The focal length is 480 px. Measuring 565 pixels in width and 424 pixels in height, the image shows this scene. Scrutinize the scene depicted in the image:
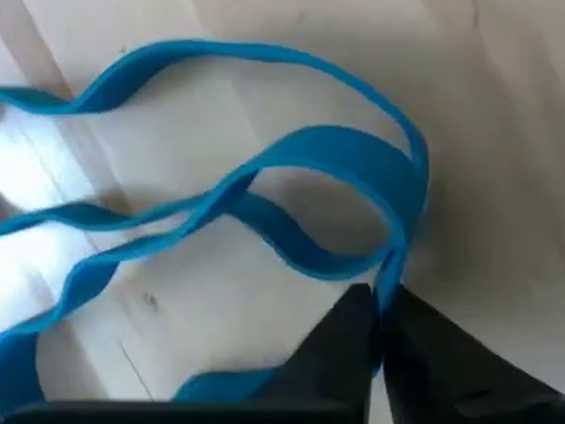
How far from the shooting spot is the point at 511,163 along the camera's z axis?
0.093 metres

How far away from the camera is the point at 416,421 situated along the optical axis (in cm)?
7.4

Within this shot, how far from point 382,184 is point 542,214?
1.33 inches

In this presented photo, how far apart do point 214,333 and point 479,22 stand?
100mm

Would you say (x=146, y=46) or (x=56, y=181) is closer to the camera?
(x=146, y=46)

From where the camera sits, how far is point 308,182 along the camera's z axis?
0.363ft

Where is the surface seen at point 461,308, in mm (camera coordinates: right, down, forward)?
(41, 22, 103)

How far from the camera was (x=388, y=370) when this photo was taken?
9.1cm

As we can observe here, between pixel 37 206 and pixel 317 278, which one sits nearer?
pixel 317 278

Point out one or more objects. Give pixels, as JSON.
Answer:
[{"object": "blue rubber band", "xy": [157, 176]}]

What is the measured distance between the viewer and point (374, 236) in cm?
10.8

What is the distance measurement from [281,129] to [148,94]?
3.6cm

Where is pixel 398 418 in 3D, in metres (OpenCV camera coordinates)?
(0.022, 0.038, 0.085)

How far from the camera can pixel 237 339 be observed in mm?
130

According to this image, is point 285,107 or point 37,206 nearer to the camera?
point 285,107

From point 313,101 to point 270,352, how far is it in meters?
0.066

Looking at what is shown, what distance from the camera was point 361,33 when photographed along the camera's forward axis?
0.099 m

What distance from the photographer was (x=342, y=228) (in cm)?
11.0
